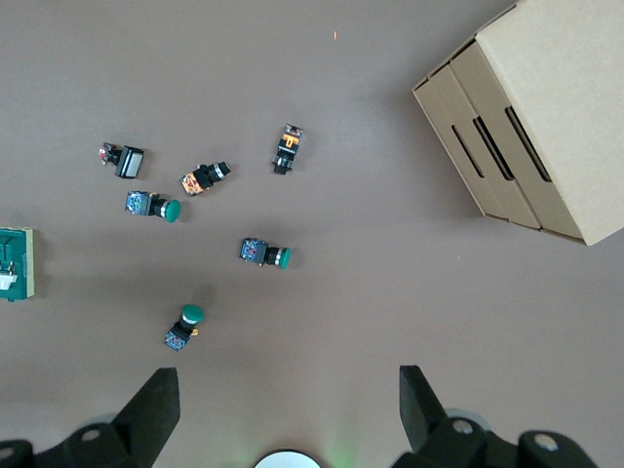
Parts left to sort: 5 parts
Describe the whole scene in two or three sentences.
A plain grey surface is seen from above with a loose group of small black parts, some with blue ends and green caps and others with orange or pale ends. A beige box-like unit with dark slots sits at the upper right, and a teal object is partly visible at the left edge. Two dark gripper fingers reach in from the bottom.
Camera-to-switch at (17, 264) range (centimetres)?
In this image, the depth of the switch at (17, 264) is roughly 61.9 cm.
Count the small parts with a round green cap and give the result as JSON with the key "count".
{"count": 3}
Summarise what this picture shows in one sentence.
Several small black parts, some with round green caps, lie scattered on a plain grey surface near a beige box-like unit with dark slots, with dark gripper fingers at the bottom edge.
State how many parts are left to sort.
5 parts
